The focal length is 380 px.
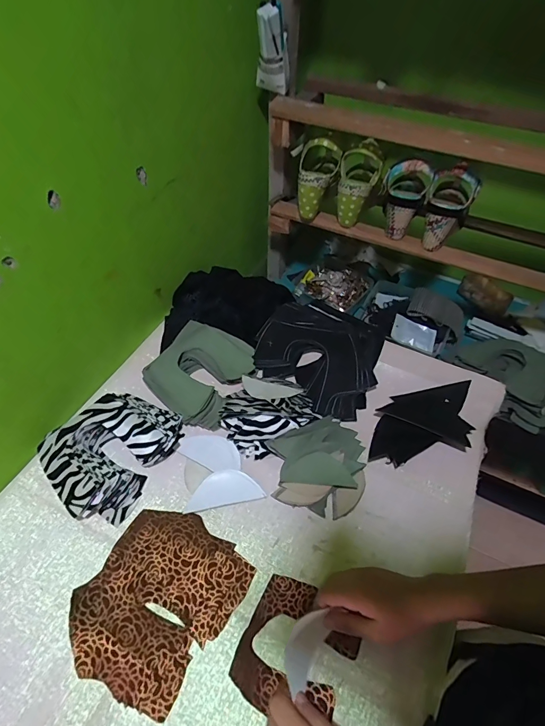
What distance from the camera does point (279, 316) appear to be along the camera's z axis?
2.371 ft

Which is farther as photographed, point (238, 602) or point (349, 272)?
point (349, 272)

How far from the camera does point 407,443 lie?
588 mm

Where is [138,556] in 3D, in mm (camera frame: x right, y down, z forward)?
(-168, 242, 476)

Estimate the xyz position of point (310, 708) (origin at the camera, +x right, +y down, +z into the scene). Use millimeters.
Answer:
(36, 326, 357)

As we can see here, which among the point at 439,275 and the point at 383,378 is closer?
the point at 383,378

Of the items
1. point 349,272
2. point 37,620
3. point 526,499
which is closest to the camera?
point 37,620

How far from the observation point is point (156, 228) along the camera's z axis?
63.0cm

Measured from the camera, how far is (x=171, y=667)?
1.367 ft

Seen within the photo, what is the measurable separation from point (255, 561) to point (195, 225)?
622 mm

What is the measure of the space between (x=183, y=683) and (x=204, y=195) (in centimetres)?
82.1

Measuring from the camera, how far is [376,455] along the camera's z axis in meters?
0.583

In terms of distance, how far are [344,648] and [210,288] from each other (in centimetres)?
60.4

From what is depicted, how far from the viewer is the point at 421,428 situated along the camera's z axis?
59.1 cm

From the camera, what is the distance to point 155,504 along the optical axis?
0.534 metres

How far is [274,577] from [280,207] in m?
0.705

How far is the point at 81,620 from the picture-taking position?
425mm

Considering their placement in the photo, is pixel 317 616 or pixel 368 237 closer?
pixel 317 616

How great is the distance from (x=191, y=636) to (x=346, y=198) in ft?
2.399

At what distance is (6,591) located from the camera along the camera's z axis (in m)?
0.463

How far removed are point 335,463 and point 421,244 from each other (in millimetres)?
460

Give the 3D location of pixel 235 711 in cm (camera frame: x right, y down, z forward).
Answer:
(-3.9, 37.0, 40.3)

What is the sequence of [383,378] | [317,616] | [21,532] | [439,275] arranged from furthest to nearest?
[439,275] → [383,378] → [21,532] → [317,616]
